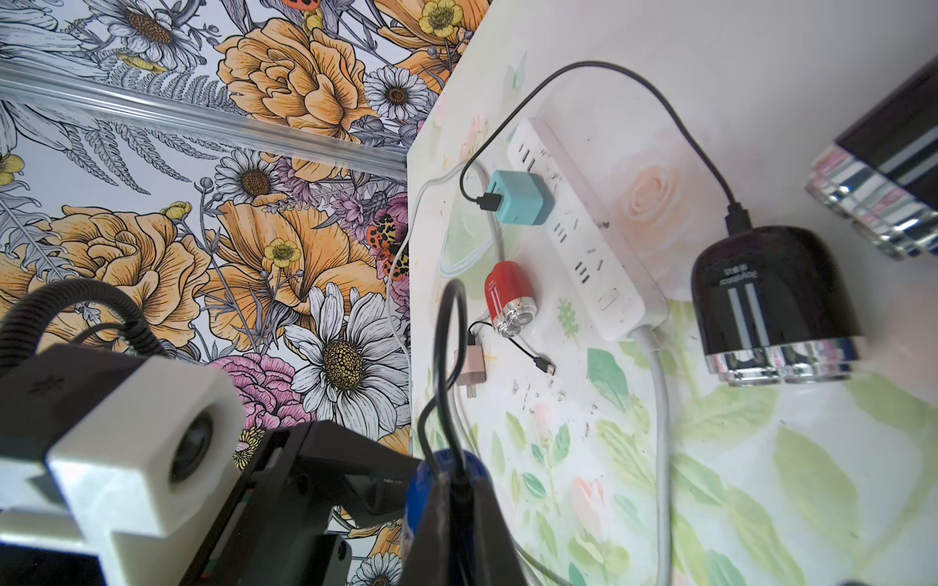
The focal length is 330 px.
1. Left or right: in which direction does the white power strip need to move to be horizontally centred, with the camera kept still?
left
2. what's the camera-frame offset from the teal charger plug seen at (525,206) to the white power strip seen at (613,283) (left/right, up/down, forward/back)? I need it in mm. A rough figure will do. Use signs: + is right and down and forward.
[52, 63, -45]
